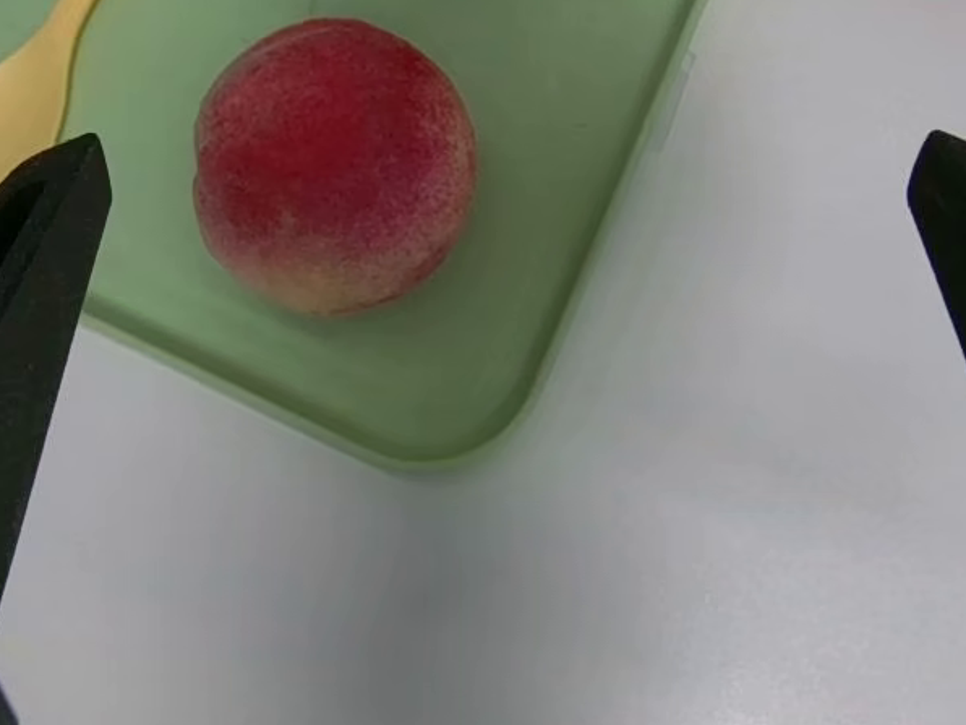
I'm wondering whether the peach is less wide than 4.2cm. no
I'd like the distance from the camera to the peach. 23.7cm
